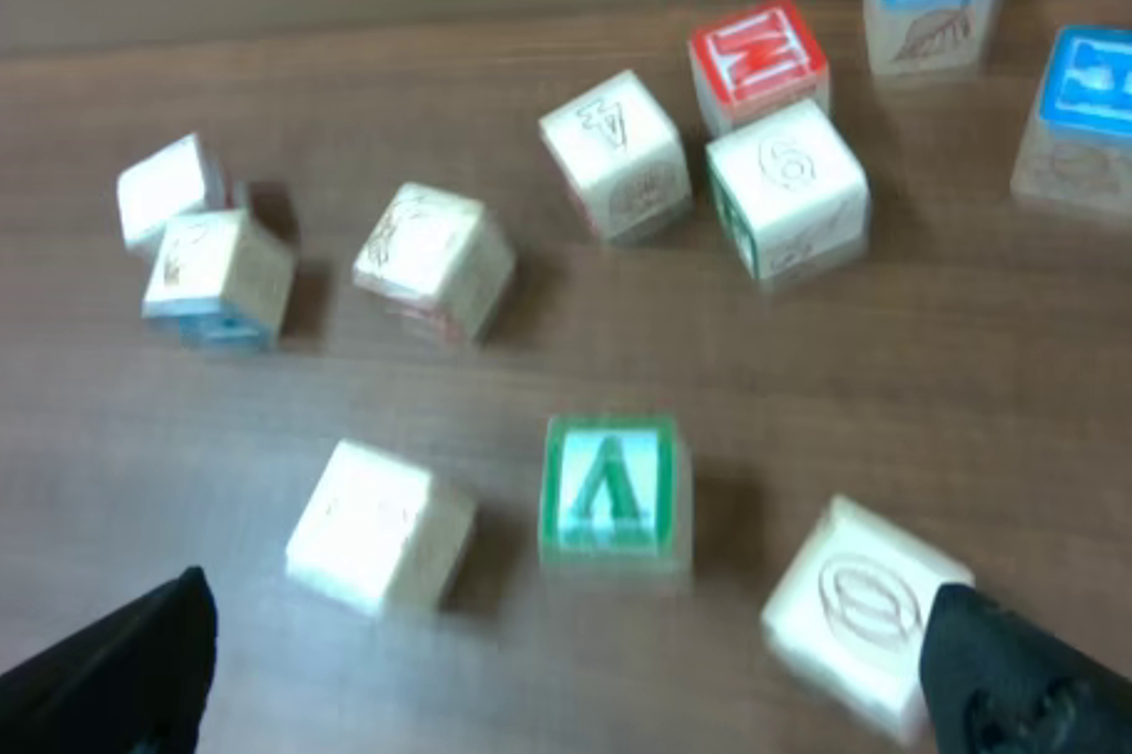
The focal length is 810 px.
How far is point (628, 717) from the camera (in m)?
0.186
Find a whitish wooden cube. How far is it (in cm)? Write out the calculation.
Position in the image: (844, 615)
Opposite edges: (829, 690), (918, 541)
Size in pixels = √((918 − 829)² + (690 − 541)²) = 174 px
Actual size ≈ 3.5 cm
Depth = focal length × actual size / size in pixels = 810 × 3.5 / 174 = 16.3 cm
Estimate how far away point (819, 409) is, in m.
0.206
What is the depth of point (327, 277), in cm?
26.9
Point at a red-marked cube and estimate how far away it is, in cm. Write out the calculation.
Position in the image: (762, 68)
Opposite edges: (694, 80), (820, 51)
Size in pixels = √((820 − 694)² + (80 − 51)²) = 129 px
Actual size ≈ 3.4 cm
Depth = focal length × actual size / size in pixels = 810 × 3.4 / 129 = 21.3 cm
